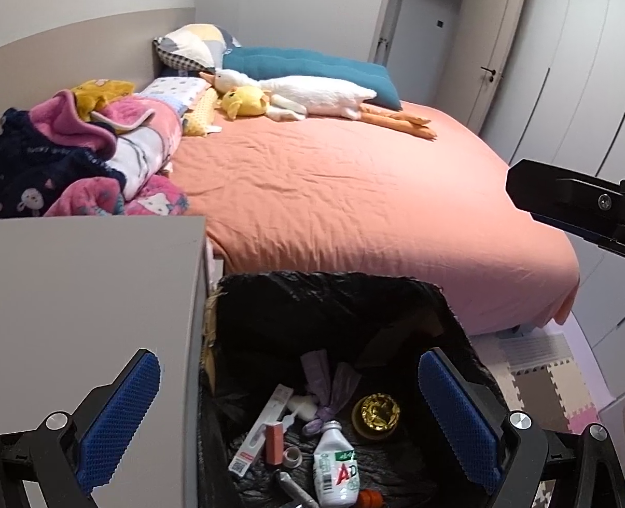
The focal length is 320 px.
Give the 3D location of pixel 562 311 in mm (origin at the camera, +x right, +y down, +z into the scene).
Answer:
(1218, 251, 1178)

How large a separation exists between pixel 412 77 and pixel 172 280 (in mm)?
4364

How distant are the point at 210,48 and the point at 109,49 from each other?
2.339ft

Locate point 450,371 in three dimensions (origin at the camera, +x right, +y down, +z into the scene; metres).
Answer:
(0.045, 0.037, 0.091)

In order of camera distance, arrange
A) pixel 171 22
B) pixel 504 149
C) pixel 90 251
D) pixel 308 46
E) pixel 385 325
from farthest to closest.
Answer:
pixel 308 46 > pixel 504 149 > pixel 171 22 > pixel 385 325 > pixel 90 251

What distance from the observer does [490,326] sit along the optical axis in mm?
1166

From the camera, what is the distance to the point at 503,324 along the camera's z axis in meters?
1.177

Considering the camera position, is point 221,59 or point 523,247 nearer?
point 523,247

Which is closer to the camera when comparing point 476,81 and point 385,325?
point 385,325

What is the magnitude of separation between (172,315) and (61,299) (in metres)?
0.112

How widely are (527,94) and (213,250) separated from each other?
2.411 meters

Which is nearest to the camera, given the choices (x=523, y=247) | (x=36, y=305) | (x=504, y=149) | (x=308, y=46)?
(x=36, y=305)

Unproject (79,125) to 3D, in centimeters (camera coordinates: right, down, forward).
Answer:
(-36.5, -21.3, 38.0)

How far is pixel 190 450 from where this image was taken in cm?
20.5

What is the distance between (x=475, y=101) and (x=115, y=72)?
2622mm

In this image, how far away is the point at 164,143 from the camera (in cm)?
74.2

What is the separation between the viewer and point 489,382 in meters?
0.330

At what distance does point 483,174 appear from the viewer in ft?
4.345

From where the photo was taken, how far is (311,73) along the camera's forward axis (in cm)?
152.2

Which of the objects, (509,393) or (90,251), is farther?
(509,393)

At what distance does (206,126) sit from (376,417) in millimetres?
1116

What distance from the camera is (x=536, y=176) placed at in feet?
0.319

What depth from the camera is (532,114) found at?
1.739 metres
